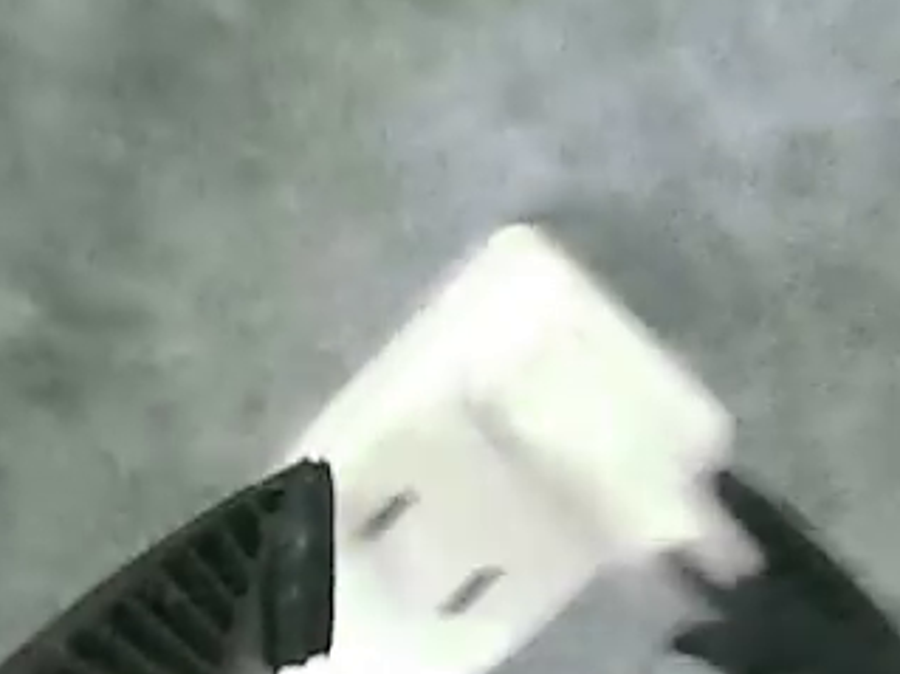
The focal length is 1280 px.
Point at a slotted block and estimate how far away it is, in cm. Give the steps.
Location: (492, 446)
Endpoints: (398, 331), (540, 629)
Size in pixels = sqrt((540 - 398)**2 + (629 - 331)**2) = 330 px
Physical size ~ 4.2 cm
Depth = focal length * physical size / size in pixels = 1280 * 4.2 / 330 = 16.3 cm
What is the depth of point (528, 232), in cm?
15.3
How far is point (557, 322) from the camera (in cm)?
14.9
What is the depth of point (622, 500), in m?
0.152
